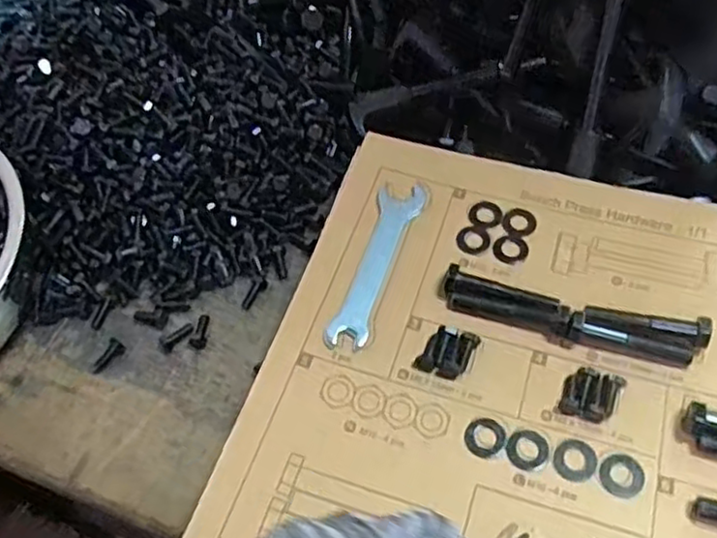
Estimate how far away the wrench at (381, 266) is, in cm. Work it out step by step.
Edges: (423, 186), (354, 349)
True size across the view: about 9.8 cm
Size in the image = sqrt((423 - 354)^2 + (349 - 186)^2) = 177 px
Focal length: about 700 px
Distance from the camera = focal length * true size / size in the image = 700 * 9.8 / 177 = 38.8 cm
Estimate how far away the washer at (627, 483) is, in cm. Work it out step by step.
Edges: (598, 476), (645, 476)
True size across the view: about 2.1 cm
Size in the image = 645 - 598 = 47 px
Distance from the camera = focal length * true size / size in the image = 700 * 2.1 / 47 = 31.3 cm
